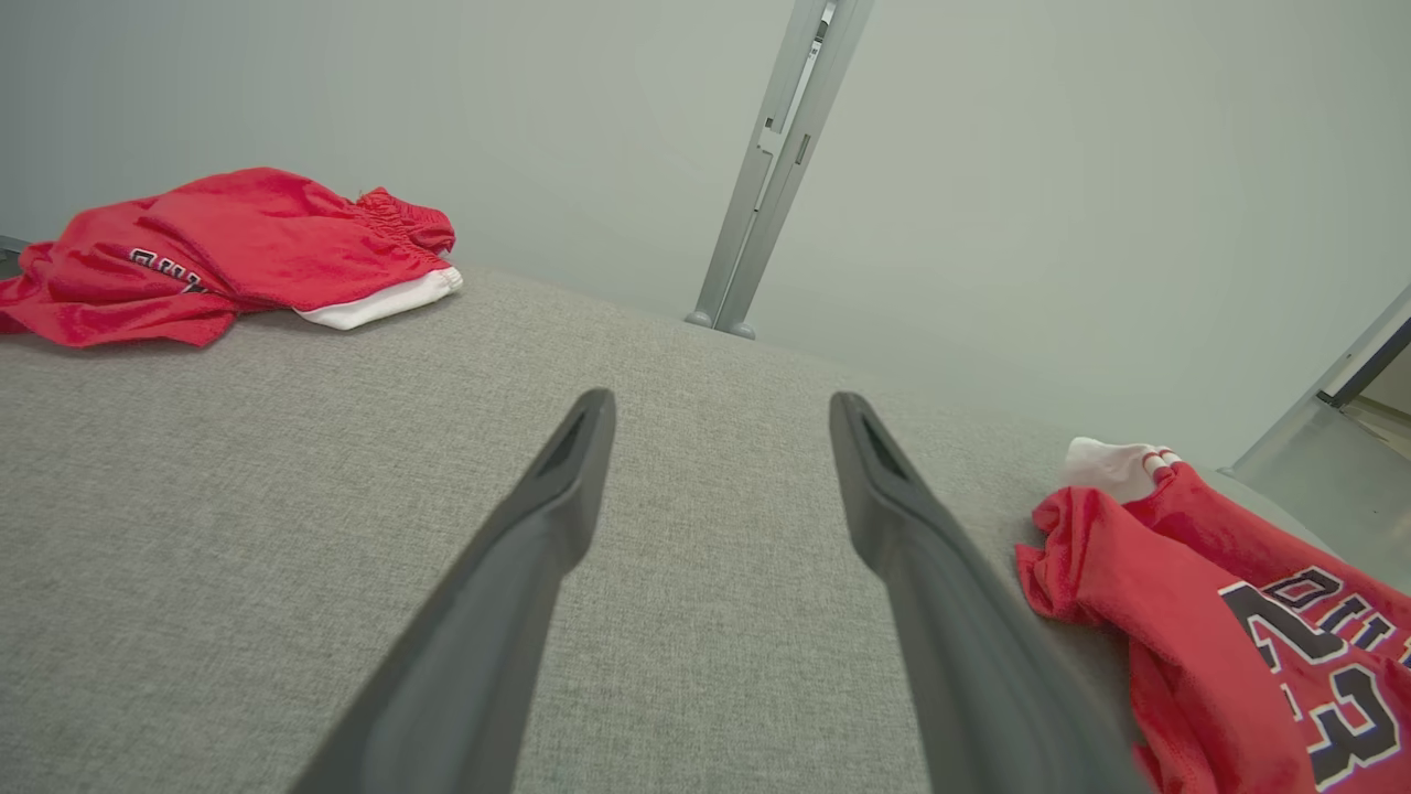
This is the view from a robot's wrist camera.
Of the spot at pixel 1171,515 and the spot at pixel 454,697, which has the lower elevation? The spot at pixel 1171,515 is lower.
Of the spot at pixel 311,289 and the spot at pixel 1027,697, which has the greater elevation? It's the spot at pixel 1027,697.
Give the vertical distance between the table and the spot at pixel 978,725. It's 13.9 cm up.
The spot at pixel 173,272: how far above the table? Its height is 1.9 cm.
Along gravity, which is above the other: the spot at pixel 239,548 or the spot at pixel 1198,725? The spot at pixel 1198,725 is higher.
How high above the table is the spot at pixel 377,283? Its height is 2.0 cm.
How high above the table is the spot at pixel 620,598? It's 0.0 cm up.
